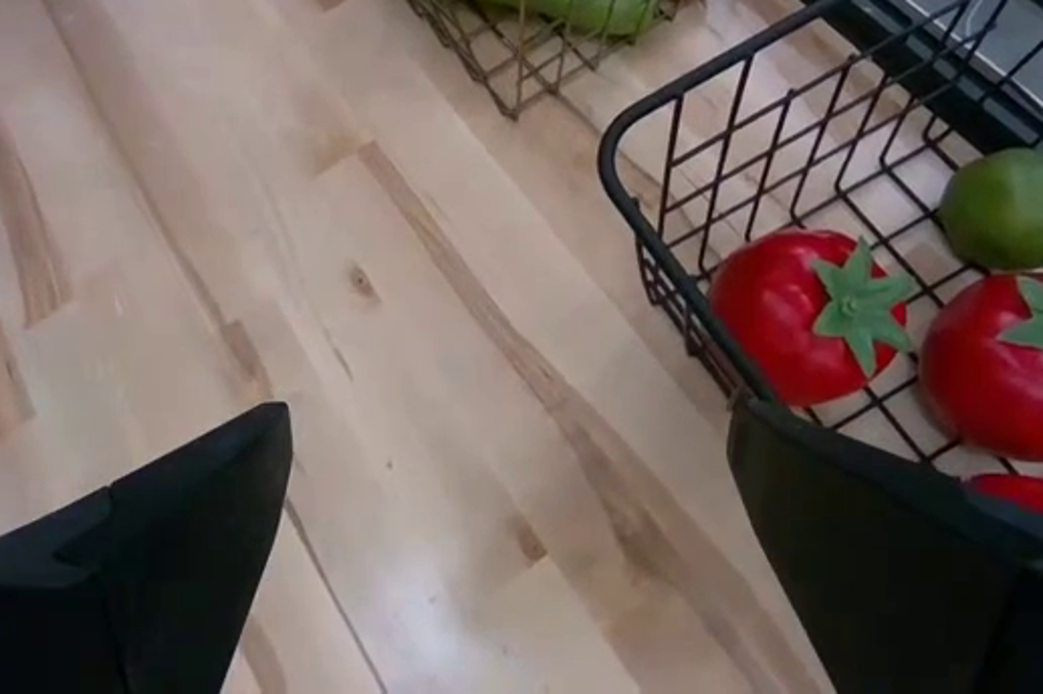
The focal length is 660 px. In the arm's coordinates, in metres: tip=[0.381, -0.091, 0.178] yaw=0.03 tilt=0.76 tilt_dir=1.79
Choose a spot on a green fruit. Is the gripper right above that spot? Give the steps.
Green fruit: at (1017, 206)
Going straight down, the gripper lands at: (562, 529)
Gap right in the picture ≈ 0.185 m
Gap up in the picture ≈ 0.116 m
Picture right, in the arm's axes = (cos(yaw), sin(yaw)) = (cos(0.03), sin(0.03)) = (1.000, 0.030)
Picture up, in the arm's axes = (-sin(yaw), cos(yaw)) = (-0.030, 1.000)
Move = gap right × picture right + gap up × picture up = 0.185 × (1.000, 0.030) + 0.116 × (-0.030, 1.000) = (0.182, 0.122) m
Target = tip + move = (0.381, -0.091) + (0.182, 0.122) = (0.563, 0.031) m
Distance to move = √(0.182² + 0.122²) = 0.219 m
Lined up (within 0.02 m)? 0.219 ≥ 0.02, so no
